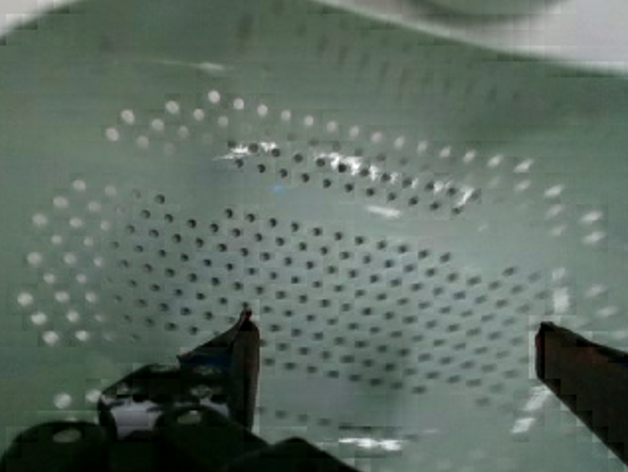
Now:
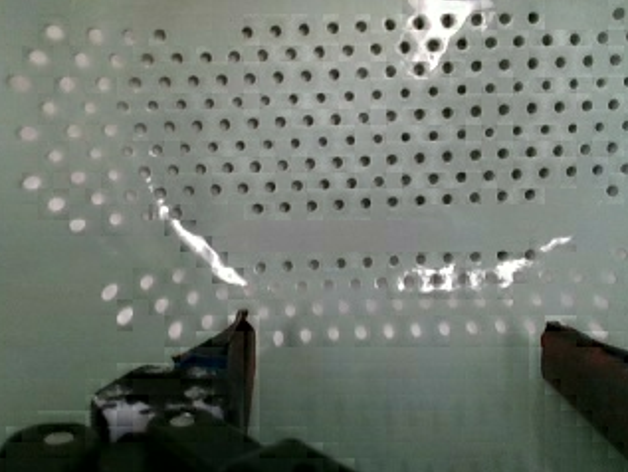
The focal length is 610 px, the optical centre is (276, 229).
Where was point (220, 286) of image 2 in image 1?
out of view
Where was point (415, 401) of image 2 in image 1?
out of view
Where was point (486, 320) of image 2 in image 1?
out of view
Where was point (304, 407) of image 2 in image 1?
out of view
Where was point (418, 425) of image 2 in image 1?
out of view
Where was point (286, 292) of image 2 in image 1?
out of view
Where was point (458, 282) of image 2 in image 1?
out of view
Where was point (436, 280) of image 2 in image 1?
out of view
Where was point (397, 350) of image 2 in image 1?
out of view
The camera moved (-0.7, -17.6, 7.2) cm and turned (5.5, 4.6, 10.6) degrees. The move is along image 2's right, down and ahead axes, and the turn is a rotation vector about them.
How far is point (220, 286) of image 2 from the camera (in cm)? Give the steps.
In image 1: out of view, so can't triangulate
Depth ≈ 18.5 cm
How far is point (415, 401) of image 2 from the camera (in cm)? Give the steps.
In image 1: out of view, so can't triangulate
Depth ≈ 18.6 cm
